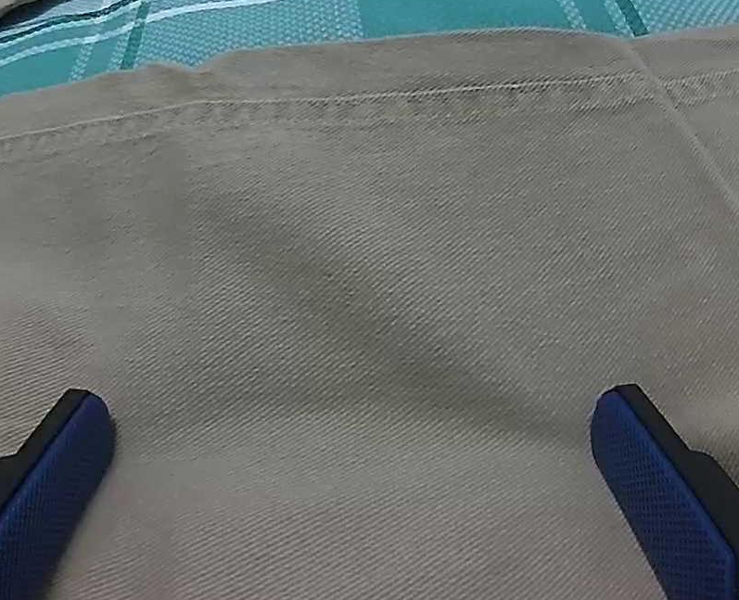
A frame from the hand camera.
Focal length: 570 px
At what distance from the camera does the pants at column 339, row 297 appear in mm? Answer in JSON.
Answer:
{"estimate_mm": 113}
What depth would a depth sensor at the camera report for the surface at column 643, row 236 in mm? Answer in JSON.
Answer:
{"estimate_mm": 114}
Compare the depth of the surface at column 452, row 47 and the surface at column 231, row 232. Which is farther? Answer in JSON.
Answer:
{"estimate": "surface at column 452, row 47"}
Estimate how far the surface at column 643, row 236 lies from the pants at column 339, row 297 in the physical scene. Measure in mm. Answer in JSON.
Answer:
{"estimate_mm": 67}
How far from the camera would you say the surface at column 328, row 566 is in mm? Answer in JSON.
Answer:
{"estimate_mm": 88}
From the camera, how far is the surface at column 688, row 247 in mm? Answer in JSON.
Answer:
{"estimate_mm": 111}
